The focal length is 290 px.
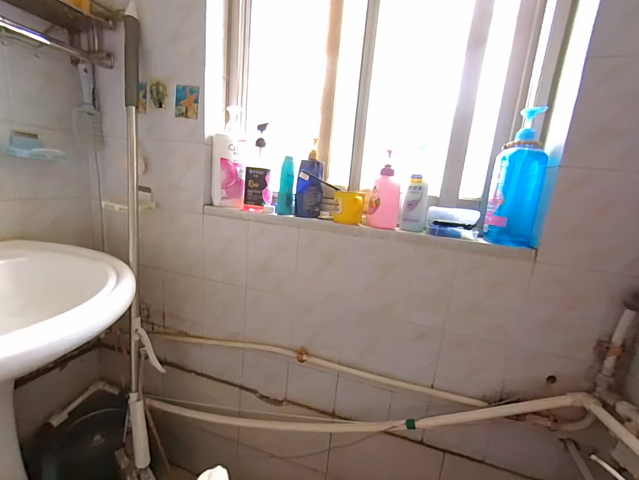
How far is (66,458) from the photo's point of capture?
2.763 ft

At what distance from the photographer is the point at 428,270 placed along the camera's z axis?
27.56 inches

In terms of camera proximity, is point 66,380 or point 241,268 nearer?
point 241,268

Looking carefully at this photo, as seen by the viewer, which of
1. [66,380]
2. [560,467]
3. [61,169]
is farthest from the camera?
[66,380]

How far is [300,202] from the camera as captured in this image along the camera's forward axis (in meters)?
0.808

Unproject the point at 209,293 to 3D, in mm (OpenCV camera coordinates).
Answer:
(-336, 163, 887)

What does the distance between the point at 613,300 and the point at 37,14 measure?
1550 millimetres

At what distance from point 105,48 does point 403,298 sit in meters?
1.107

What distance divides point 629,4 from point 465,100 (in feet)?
0.935

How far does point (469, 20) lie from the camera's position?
69.7 centimetres

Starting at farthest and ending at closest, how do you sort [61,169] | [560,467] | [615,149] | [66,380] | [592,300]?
[66,380] → [61,169] → [560,467] → [592,300] → [615,149]

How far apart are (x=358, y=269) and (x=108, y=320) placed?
21.89 inches

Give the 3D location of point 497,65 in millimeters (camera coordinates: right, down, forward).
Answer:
(426, -416, 693)

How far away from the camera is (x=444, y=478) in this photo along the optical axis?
771 millimetres

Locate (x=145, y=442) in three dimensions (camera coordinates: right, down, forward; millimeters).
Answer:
(-453, 526, 757)

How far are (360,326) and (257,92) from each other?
2.410 ft

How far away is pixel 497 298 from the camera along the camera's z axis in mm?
659

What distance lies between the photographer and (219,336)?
0.902m

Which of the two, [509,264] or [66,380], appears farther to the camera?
[66,380]

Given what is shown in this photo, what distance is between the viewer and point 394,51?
0.747m

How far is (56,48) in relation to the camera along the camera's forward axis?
31.72 inches

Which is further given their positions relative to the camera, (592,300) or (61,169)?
(61,169)

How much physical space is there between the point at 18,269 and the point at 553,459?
1.346 meters
